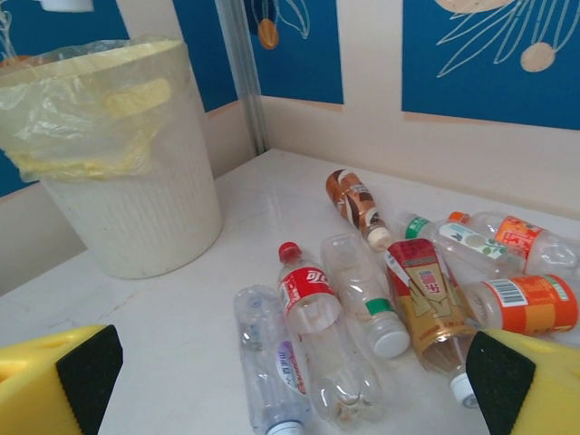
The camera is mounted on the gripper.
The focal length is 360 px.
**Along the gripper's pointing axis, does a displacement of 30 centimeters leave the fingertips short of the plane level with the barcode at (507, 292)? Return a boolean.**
False

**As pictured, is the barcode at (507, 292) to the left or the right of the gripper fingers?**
right

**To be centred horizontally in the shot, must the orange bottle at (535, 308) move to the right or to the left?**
left

